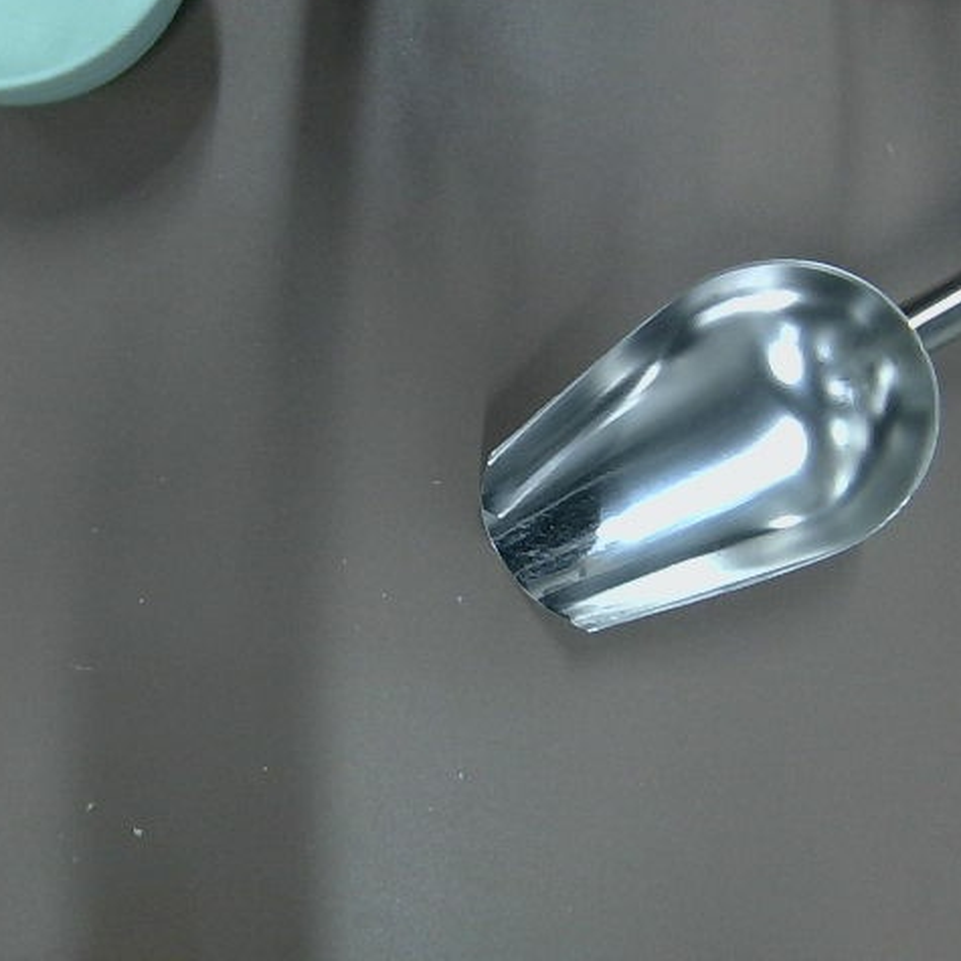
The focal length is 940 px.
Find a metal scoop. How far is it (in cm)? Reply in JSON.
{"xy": [721, 446], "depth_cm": 31.4}
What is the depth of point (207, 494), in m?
0.337
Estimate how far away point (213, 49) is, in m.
0.339
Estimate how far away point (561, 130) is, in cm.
33.7
